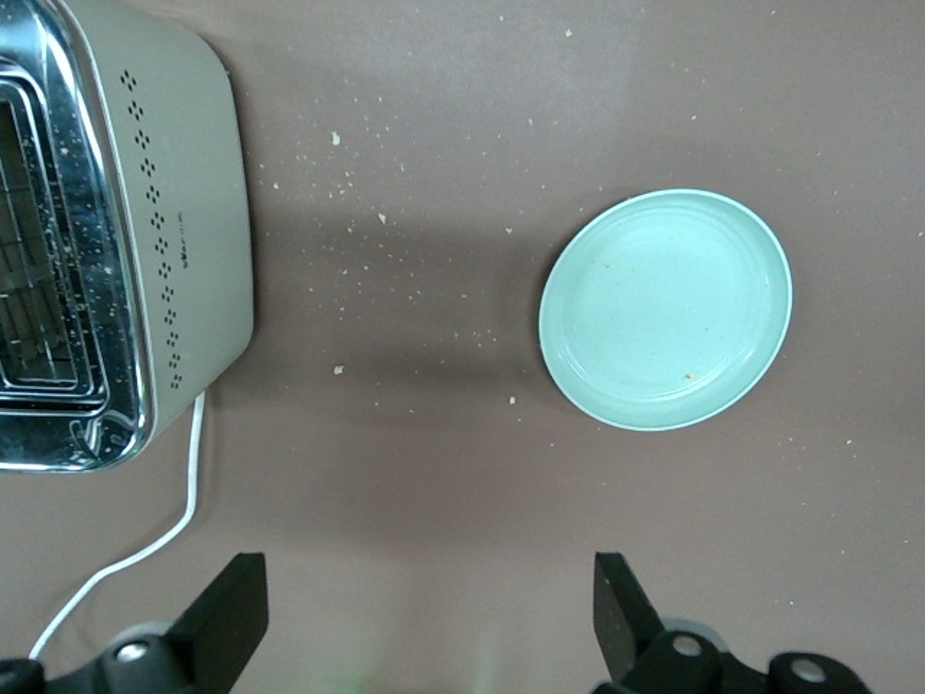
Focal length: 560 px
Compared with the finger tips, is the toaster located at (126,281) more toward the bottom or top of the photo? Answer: Top
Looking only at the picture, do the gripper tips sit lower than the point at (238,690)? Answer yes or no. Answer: No
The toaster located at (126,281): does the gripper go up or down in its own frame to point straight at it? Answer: Up
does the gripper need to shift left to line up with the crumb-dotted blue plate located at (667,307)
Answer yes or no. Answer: No
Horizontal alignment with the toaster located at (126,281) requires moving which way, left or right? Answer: Left
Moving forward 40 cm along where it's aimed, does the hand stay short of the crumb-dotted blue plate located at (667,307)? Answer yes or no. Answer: No
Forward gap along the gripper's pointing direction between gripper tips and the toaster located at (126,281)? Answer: Approximately 11.3 cm
